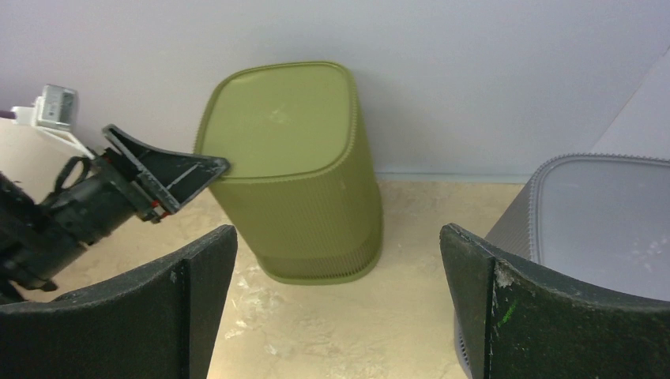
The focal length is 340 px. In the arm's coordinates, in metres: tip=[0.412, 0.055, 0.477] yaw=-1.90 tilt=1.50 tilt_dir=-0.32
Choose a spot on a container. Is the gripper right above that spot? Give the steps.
Container: at (338, 237)
Going straight down, the gripper lands at: (367, 322)
Error right in the picture ≈ -0.043 m
Error up in the picture ≈ 0.147 m
Picture right, in the arm's axes = (cos(yaw), sin(yaw)) = (cos(-1.90), sin(-1.90)) = (-0.323, -0.946)
Picture up, in the arm's axes = (-sin(yaw), cos(yaw)) = (0.946, -0.323)
Move = error right × picture right + error up × picture up = -0.043 × (-0.323, -0.946) + 0.147 × (0.946, -0.323) = (0.153, -0.007) m
Goal = tip + move = (0.412, 0.055) + (0.153, -0.007) = (0.565, 0.048) m
Distance to move = √(0.153² + (-0.007)²) = 0.153 m
Lined up (within 0.02 m)? 0.153 ≥ 0.02, so no
